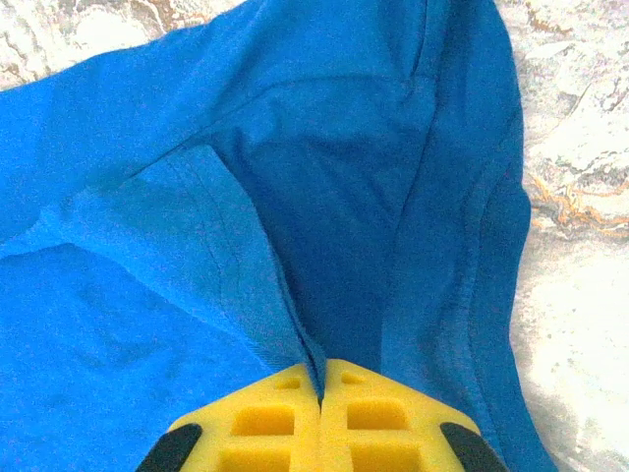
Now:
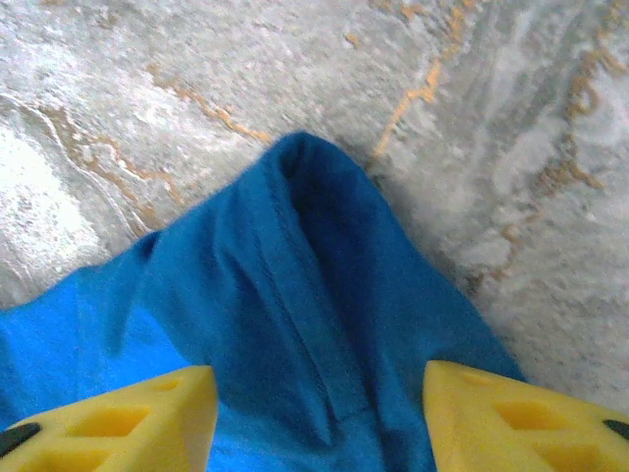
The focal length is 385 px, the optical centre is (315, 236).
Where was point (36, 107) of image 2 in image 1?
out of view
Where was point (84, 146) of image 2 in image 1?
[179, 20]
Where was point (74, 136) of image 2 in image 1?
[173, 15]
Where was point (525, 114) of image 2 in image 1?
out of view
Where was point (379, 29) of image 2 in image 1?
out of view
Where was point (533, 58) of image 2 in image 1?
out of view
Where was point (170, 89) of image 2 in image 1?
out of view
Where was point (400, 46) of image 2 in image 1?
out of view
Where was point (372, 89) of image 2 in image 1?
out of view
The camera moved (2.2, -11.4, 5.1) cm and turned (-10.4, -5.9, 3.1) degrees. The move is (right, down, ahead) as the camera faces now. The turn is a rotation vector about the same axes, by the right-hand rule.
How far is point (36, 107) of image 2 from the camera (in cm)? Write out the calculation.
Match in image 1: out of view, so can't triangulate
Depth ~ 13.9 cm
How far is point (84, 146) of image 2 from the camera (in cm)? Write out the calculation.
Match in image 1: (179, 20)
Lens distortion: small
Without the rotation = (179, 20) rotated by (10.4, 5.9, -3.1) degrees = (194, -66)
Disparity in y = -66 - 146 = -212 px
Pixels from centre = -66 - 236 = -302 px
Depth = (focal length * move down - pixels from centre * move ahead) / disparity = (385 * (-11.4) - (-302) * 5.1) / (-212) = (-4389 - (-1540.2)) / (-212) = -2848.8 / (-212) = 13.4 cm
